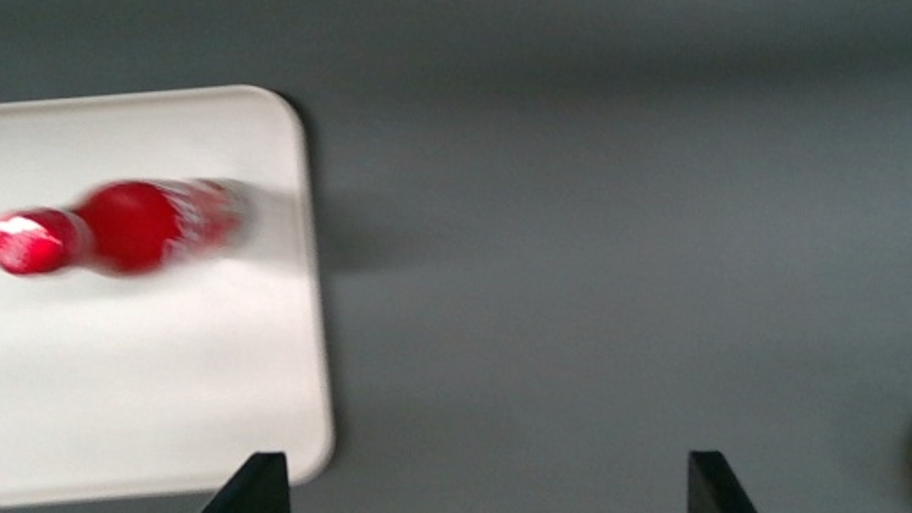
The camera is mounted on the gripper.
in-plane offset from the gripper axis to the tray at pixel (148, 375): left 24.2 cm, down 7.9 cm
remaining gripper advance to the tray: 28.5 cm
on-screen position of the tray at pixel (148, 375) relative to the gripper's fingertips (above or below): above
